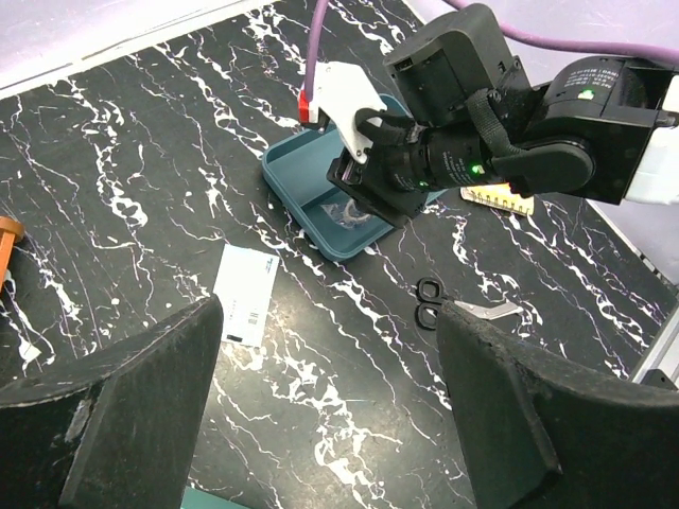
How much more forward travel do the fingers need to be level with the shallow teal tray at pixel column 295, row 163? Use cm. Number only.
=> 32.9
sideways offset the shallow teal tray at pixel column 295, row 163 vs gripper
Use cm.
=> left: 4.5
